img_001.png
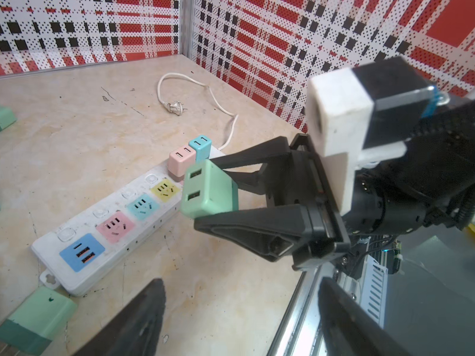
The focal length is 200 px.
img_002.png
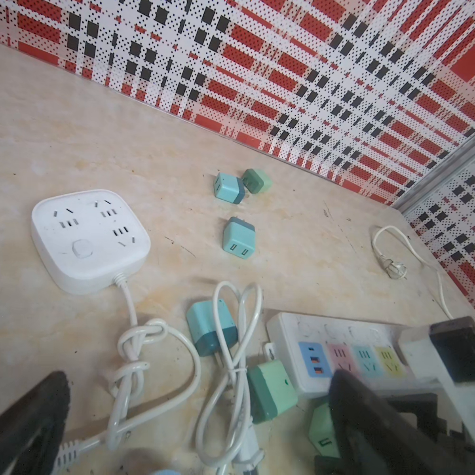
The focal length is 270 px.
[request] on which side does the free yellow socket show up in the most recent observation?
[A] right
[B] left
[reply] [A]
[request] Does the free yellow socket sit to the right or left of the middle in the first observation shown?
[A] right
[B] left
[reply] [B]
